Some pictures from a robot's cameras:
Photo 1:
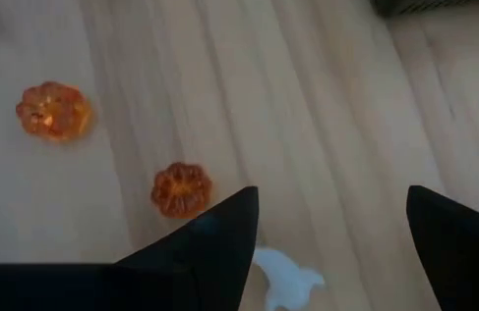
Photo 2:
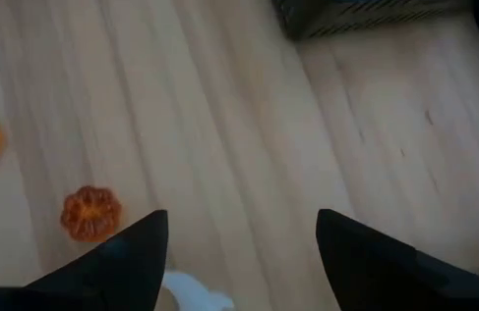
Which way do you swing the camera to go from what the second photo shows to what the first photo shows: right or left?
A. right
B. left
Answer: B
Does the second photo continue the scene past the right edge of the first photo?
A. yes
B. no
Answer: A
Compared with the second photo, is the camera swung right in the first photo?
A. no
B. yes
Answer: A
